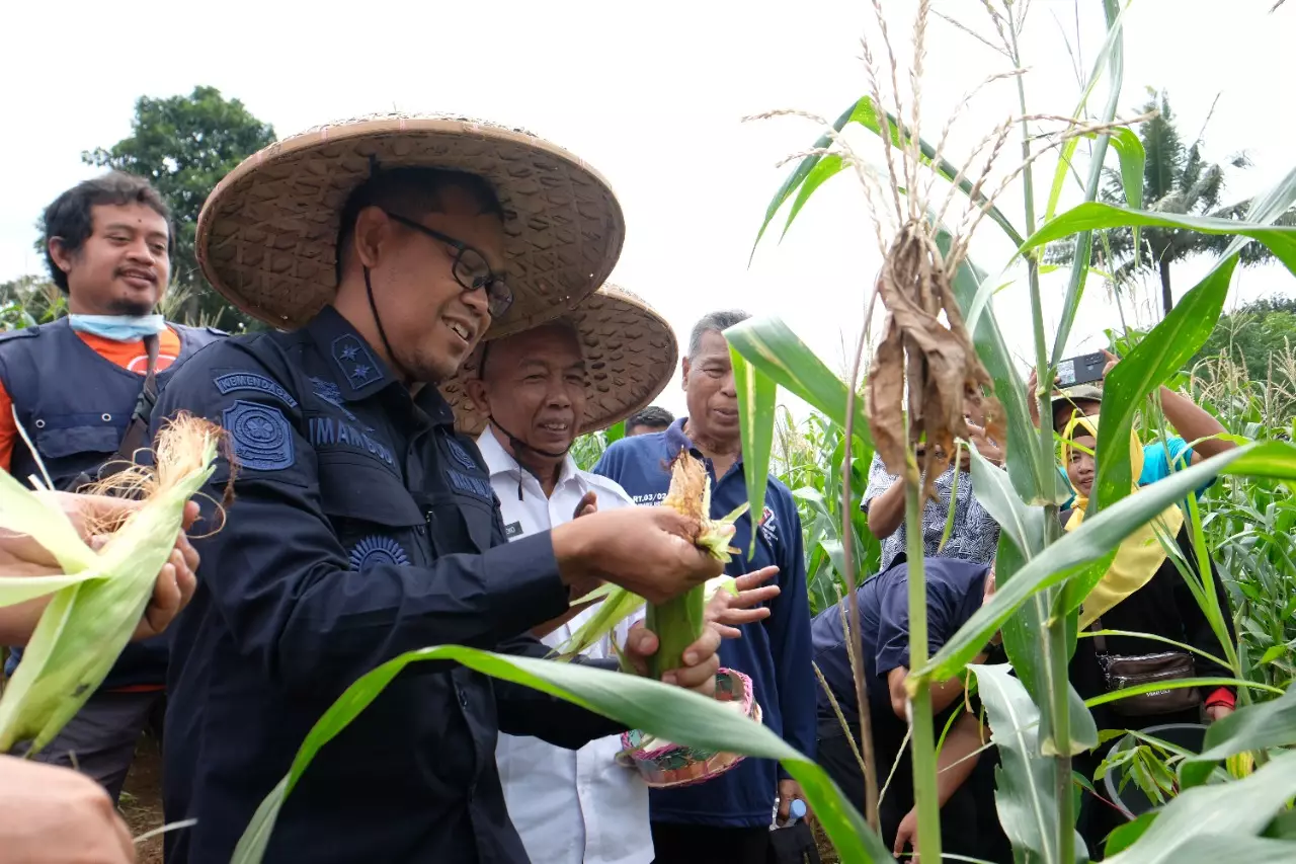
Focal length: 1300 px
Query: The corn cob seen at [689, 604] to the black eyeglasses seen at [470, 268], how far? [feet]
Result: 1.6
Query: Looking at this photo, is the corn cob seen at [689, 604] or the woven basket farther from where the picture was taken?
Result: woven basket
Query: what length is the woven straw hat seen at [336, 157]
[feet]
Result: 1.8
